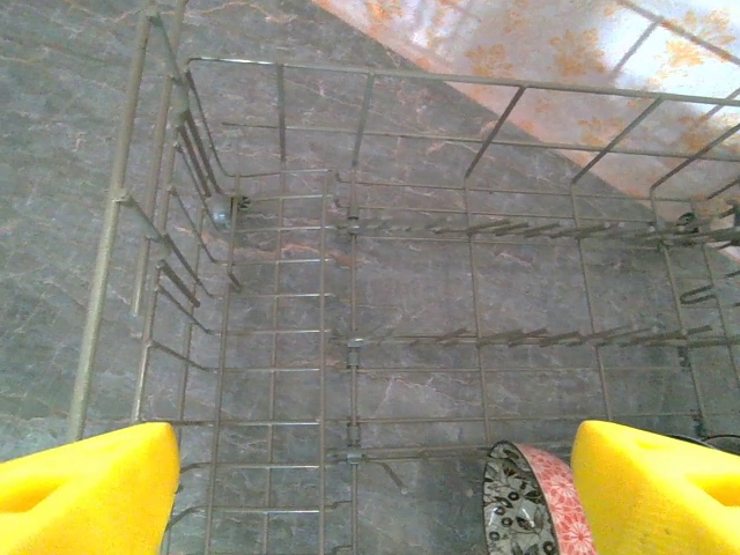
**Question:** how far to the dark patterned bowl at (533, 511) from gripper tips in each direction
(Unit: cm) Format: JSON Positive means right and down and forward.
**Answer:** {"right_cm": 11.7, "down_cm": 22.9, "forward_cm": 15.2}

